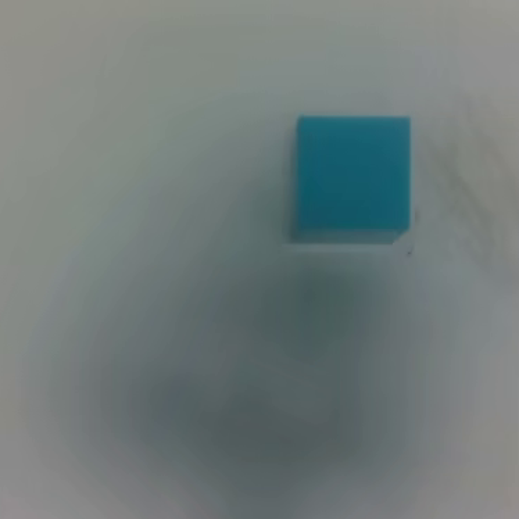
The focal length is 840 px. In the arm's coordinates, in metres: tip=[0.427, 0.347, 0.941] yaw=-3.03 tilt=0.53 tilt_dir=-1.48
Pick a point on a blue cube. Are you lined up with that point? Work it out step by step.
Blue cube: pixel (353, 160)
Where the gripper would land: (247, 392)
Offset right in the image ~ 0.037 m
Offset up in the image ~ 0.080 m
Image right, in the arm's axes = (cos(yaw), sin(yaw)) = (cos(-3.03), sin(-3.03)) = (-0.994, -0.111)
Image up, in the arm's axes = (-sin(yaw), cos(yaw)) = (0.111, -0.994)
Move = offset right * image right + offset up * image up = 0.037 * (-0.994, -0.111) + 0.080 * (0.111, -0.994) = (-0.028, -0.084) m
Goal = tip + move = (0.427, 0.347) + (-0.028, -0.084) = (0.399, 0.263) m
Distance to move = sqrt((-0.028)**2 + (-0.084)**2) = 0.089 m
Lined up (within 0.02 m)? 0.089 >= 0.02, so no
